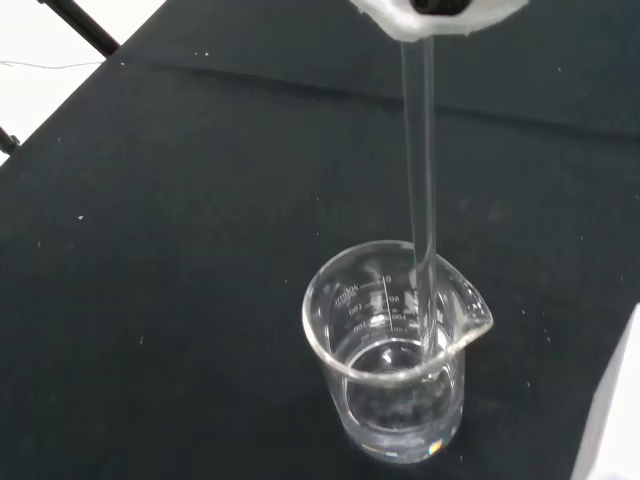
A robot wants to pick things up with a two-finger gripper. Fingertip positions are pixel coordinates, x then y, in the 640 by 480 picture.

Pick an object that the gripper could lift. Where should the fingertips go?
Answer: [[298, 351], [501, 326]]

